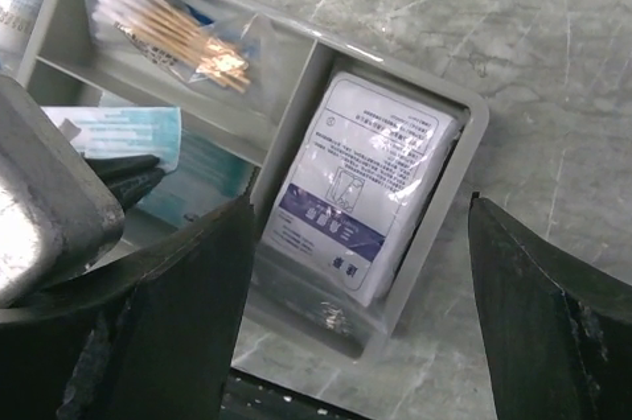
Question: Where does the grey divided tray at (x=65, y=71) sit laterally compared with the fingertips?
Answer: 16.0 cm left

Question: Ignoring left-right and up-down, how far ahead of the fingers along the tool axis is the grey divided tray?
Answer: approx. 11.9 cm

